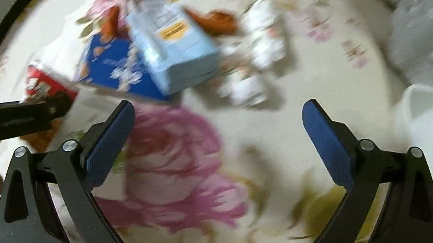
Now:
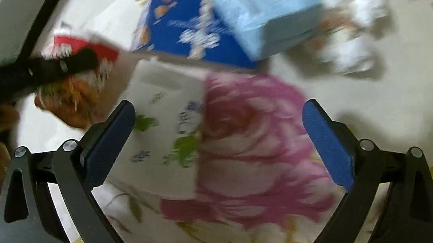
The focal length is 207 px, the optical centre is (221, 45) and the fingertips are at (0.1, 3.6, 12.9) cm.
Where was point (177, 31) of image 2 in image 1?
[110, 68]
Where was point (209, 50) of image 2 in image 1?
[134, 85]
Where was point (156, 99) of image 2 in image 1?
[92, 119]
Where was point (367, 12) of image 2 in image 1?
[265, 56]
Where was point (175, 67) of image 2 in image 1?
[107, 97]
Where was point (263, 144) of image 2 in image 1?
[178, 161]
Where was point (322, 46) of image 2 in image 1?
[220, 84]
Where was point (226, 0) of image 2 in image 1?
[146, 47]
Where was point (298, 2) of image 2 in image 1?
[199, 51]
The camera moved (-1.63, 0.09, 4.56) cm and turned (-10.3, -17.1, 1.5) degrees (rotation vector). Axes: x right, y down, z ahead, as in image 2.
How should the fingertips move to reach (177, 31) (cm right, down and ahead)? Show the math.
Match in image 1: (110, 68)
Lens distortion: too large to triangulate
Depth ≈ 16.0 cm
Right of the camera = (x - centre x) · depth / focal length = (177 - 221) · 16.0 / 207 = -3.4 cm
Down from the camera = (y - centre y) · depth / focal length = (31 - 45) · 16.0 / 207 = -1.1 cm
Offset = (right, down, depth) - fingertips = (-3.4, -1.1, 16.0) - (0.1, 3.6, 12.9) = (-3.5, -4.7, 3.1) cm
Between the fingers? no
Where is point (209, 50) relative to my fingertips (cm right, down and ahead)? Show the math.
Match in image 1: (134, 85)
Lens distortion: small
Corrected for the turn = (134, 85) rotated by (10.3, 17.1, -1.5) degrees = (202, 47)
Parallax in x = 202 - 209 = -7 px, too small to triangulate
Depth ≈ 15.5 cm
Right of the camera = (x - centre x) · depth / focal length = (209 - 221) · 15.5 / 207 = -0.9 cm
Down from the camera = (y - centre y) · depth / focal length = (50 - 45) · 15.5 / 207 = 0.4 cm
Offset = (right, down, depth) - fingertips = (-0.9, 0.4, 15.5) - (0.1, 3.6, 12.9) = (-1.0, -3.2, 2.6) cm
Between the fingers? no
